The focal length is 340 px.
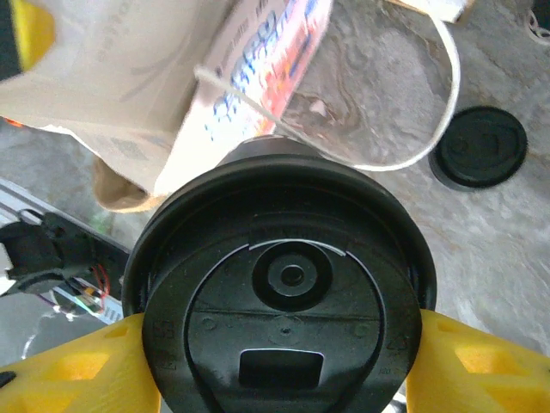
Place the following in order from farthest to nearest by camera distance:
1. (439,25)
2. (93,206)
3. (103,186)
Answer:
(93,206) > (103,186) > (439,25)

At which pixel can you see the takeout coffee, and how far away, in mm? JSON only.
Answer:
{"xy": [284, 297], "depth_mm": 81}

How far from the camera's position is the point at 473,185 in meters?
0.348

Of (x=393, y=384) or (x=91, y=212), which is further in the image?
(x=91, y=212)

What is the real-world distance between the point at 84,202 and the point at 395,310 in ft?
1.884

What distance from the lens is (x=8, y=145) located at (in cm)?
58.7

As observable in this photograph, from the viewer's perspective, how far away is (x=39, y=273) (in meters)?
0.409

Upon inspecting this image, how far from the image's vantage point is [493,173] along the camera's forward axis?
1.097 ft

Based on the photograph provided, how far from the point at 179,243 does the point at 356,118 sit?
392 mm

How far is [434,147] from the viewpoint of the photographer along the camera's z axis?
1.192 feet

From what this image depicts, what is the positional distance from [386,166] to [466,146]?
9.6 cm

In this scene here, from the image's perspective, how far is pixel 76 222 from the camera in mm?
546

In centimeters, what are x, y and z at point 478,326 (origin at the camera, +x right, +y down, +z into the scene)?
(23.8, 14.1, 39.1)

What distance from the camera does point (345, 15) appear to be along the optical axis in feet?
1.421

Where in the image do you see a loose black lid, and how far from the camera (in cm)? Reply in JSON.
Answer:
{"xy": [479, 146], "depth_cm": 34.0}

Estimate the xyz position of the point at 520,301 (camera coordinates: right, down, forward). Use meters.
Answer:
(0.279, 0.108, 0.380)

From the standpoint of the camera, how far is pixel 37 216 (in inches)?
22.33

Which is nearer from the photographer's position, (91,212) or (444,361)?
(444,361)

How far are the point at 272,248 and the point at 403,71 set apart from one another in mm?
413
